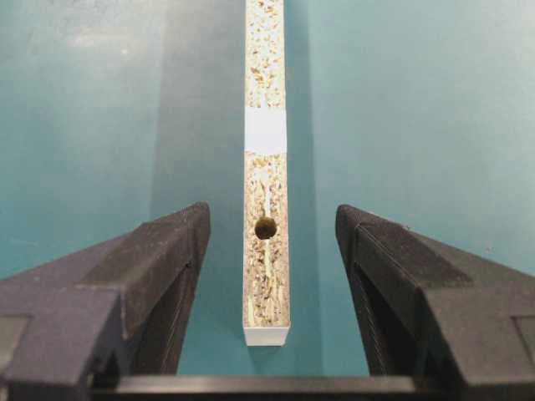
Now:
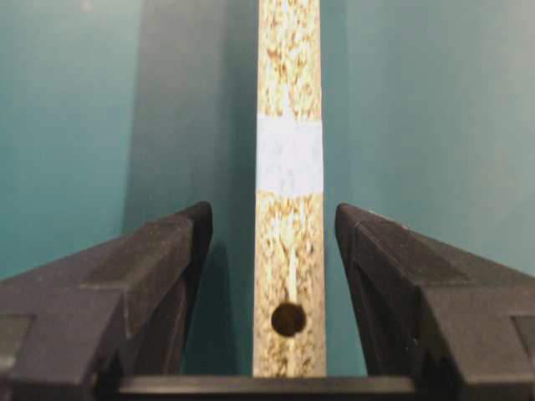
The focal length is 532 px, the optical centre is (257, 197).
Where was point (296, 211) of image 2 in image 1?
[269, 164]
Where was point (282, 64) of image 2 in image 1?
[260, 76]
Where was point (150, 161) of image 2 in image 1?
[170, 156]
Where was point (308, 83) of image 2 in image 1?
[277, 88]
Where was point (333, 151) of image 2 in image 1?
[301, 148]
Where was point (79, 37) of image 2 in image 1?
[119, 73]
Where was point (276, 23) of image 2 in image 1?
[256, 52]
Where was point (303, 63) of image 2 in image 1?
[275, 75]
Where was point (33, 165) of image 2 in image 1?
[86, 160]
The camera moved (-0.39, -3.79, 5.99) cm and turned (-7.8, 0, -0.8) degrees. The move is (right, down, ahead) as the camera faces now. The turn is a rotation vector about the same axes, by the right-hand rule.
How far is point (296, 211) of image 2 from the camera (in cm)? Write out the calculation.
In image 1: (269, 164)
Lens distortion: small
Without the rotation = (269, 164) rotated by (7.8, 0, 0.8) degrees = (270, 90)
Disparity in y = 90 - 211 = -121 px
Pixels from centre = 90 - 197 = -107 px
Depth = (focal length * move down - pixels from centre * move ahead) / disparity = (532 * (-3.79) - (-107) * 5.99) / (-121) = (-2016.28 - (-640.93)) / (-121) = -1375.35 / (-121) = 11.4 cm
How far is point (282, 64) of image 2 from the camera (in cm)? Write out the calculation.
In image 1: (260, 76)
Lens distortion: small
Without the rotation = (260, 76) rotated by (7.8, 0, 0.8) degrees = (262, -3)
Disparity in y = -3 - 64 = -67 px
Pixels from centre = -3 - 197 = -200 px
Depth = (focal length * move down - pixels from centre * move ahead) / disparity = (532 * (-3.79) - (-200) * 5.99) / (-67) = (-2016.28 - (-1198)) / (-67) = -818.28 / (-67) = 12.2 cm
